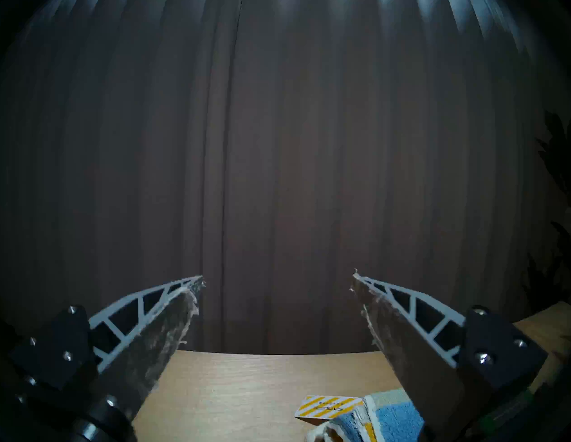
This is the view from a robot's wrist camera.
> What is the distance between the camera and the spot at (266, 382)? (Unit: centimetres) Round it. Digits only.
29
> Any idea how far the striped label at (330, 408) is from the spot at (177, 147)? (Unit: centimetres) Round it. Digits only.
87
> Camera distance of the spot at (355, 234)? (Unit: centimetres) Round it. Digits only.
87
